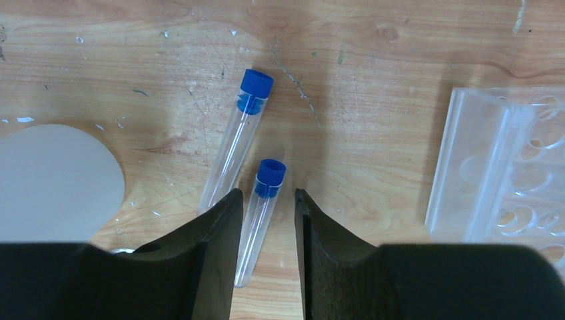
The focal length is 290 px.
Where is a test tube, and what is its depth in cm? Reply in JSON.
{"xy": [256, 87], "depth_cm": 11.9}
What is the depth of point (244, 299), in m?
0.186
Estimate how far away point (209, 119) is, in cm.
13.7
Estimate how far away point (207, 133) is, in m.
0.140
